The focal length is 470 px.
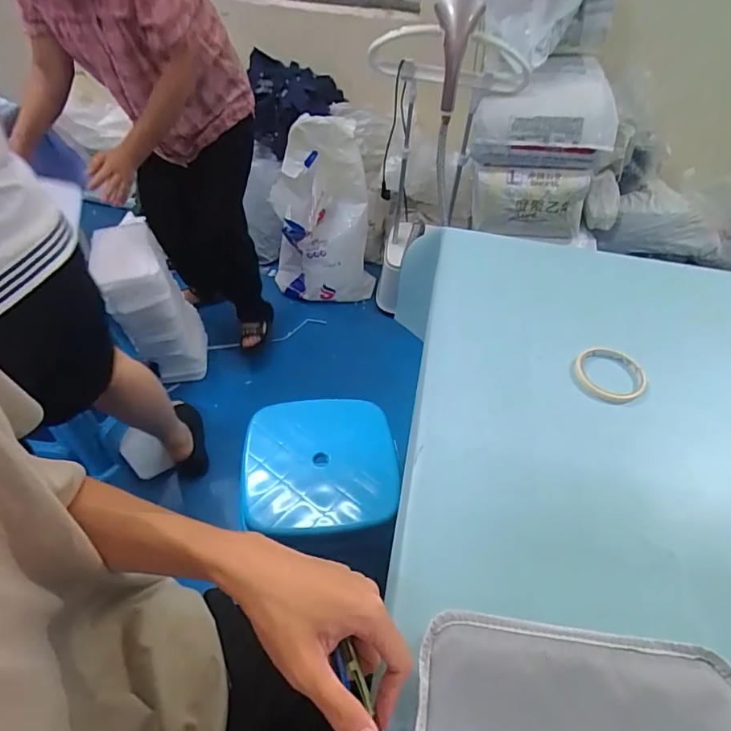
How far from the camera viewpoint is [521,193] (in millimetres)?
1478

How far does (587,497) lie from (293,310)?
1562 mm

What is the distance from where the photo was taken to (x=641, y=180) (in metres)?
1.64

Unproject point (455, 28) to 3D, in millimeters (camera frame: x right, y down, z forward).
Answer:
(230, -864, 1208)

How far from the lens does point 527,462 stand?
0.52 m

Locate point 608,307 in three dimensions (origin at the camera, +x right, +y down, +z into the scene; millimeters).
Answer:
(347, -84, 676)

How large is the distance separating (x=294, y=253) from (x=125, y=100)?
2.536 feet

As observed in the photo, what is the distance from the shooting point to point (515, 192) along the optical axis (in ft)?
4.86

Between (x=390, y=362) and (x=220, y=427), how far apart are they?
0.66 metres

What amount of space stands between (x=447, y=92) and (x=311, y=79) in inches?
24.92

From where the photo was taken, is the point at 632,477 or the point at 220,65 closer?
the point at 632,477

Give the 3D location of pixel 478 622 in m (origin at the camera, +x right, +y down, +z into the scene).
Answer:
(0.090, 0.205, 0.376)

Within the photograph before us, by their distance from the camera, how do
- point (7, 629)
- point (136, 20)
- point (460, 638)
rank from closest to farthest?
point (7, 629) → point (460, 638) → point (136, 20)

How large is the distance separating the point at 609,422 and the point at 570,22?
1.27 m

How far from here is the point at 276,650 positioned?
31.9 cm

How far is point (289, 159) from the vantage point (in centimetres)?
174.6

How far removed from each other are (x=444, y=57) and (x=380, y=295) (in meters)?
0.79

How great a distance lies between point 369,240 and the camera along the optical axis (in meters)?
1.96

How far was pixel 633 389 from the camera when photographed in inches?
23.77

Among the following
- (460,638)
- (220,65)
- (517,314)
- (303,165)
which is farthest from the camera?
(303,165)

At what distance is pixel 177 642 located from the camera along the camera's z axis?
0.50 metres

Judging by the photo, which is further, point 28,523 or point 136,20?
point 136,20

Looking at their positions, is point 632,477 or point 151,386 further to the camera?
point 151,386
